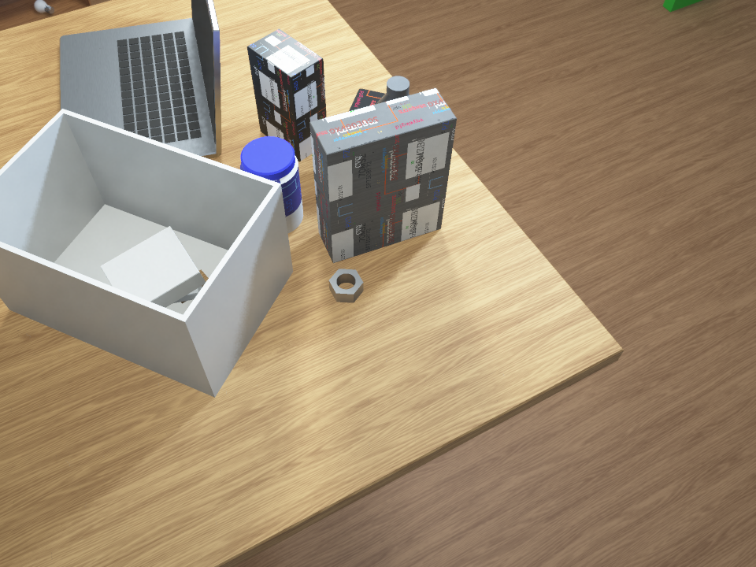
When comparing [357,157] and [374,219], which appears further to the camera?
[374,219]

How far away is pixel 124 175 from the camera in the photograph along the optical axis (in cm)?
91.0

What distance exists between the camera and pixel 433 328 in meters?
0.890

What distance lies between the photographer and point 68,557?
726 millimetres

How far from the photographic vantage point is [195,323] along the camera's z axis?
0.714 metres

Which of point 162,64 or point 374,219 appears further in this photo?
point 162,64

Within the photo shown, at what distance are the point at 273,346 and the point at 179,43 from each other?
0.608m

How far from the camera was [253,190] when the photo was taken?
818 millimetres

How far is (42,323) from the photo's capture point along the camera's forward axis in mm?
881

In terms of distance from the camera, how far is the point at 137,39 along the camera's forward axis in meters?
1.187

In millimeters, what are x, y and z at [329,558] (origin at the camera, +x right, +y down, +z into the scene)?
(-111, 630, 1614)

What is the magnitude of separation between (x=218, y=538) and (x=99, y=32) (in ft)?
2.904

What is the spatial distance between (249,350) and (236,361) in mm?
21

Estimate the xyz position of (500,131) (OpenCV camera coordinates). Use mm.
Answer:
(420, -520, 2420)

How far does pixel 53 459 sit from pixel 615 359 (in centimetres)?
67.6

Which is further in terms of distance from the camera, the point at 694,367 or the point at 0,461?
the point at 694,367

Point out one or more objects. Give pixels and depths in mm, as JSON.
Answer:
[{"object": "nut", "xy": [346, 278], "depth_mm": 920}, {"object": "laptop", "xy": [150, 79], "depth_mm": 1130}]

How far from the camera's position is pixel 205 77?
1.083 metres
